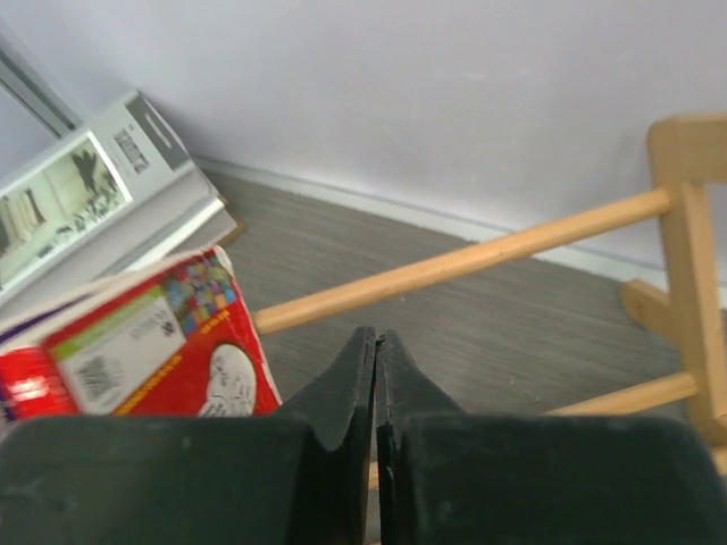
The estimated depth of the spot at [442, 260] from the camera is 271 mm.
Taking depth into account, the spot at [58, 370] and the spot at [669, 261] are 304 mm apart.
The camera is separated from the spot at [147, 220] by 431 mm.
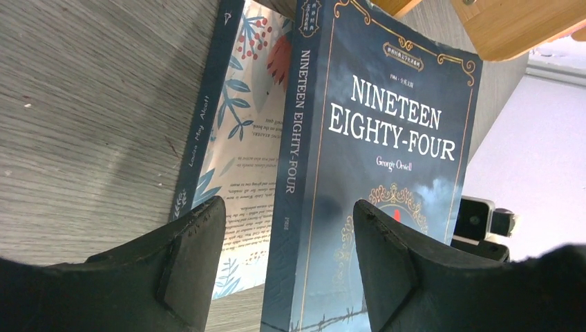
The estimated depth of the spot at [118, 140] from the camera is 149 mm.
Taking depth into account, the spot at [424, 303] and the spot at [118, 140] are 150 mm apart.
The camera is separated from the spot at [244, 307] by 305 mm.
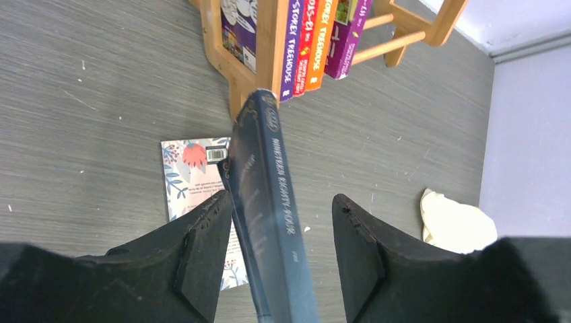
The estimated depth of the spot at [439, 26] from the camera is 457 mm.
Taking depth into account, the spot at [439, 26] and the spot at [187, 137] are 422 mm apart.
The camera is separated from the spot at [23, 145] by 297 mm.
